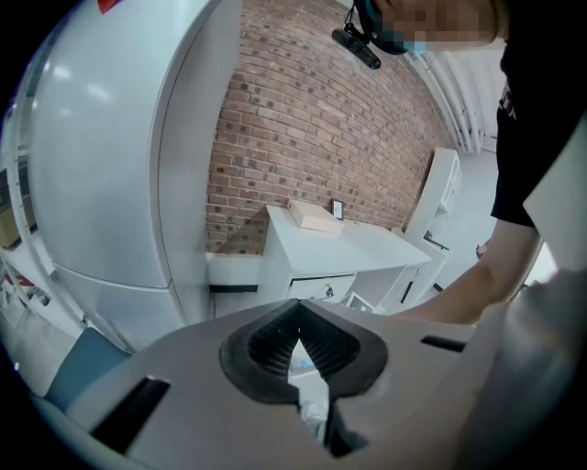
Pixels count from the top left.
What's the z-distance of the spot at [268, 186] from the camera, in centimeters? 80.6
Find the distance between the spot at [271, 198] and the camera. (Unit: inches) 33.5
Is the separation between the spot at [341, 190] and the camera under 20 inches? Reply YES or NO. NO
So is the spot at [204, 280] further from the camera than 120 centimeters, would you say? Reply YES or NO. NO
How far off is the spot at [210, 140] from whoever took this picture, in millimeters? 494
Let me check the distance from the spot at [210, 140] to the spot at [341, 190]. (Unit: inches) 35.1
